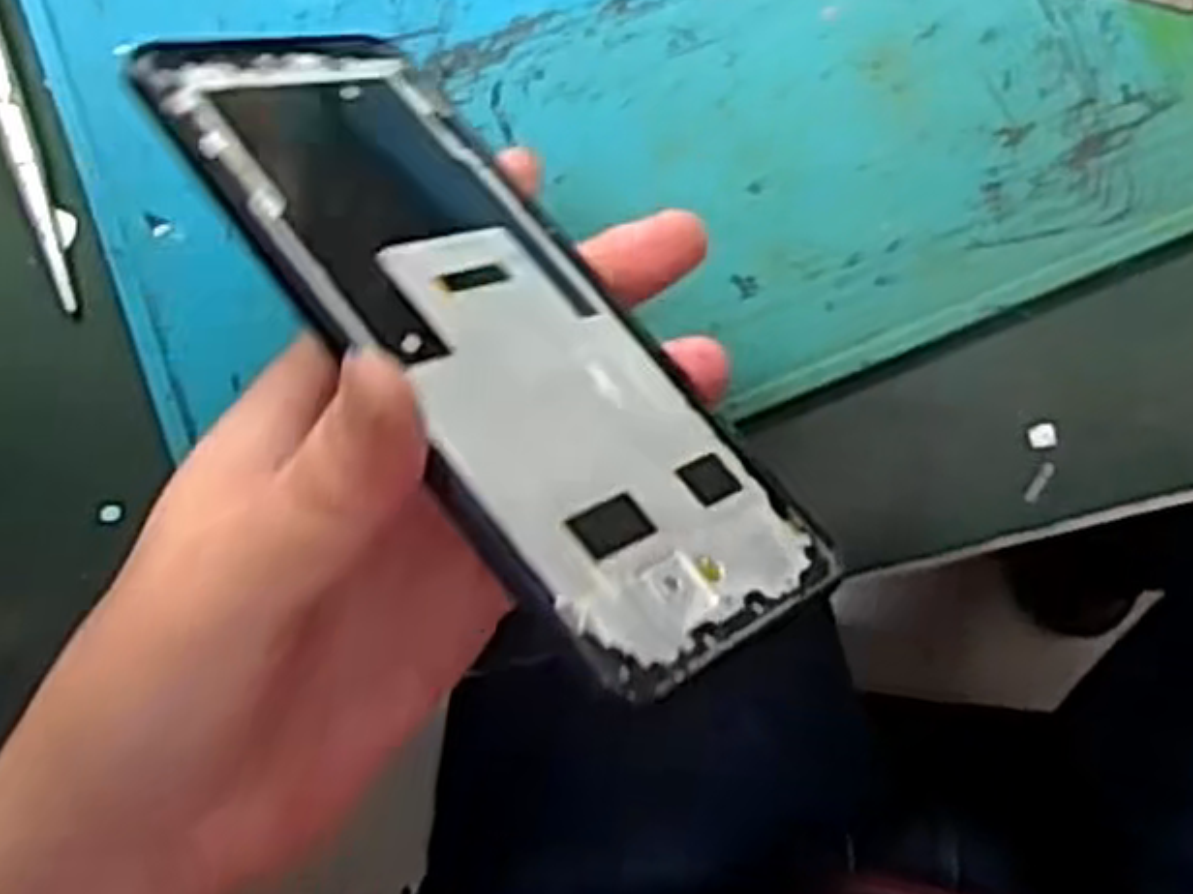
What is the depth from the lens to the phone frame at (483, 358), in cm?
28.4
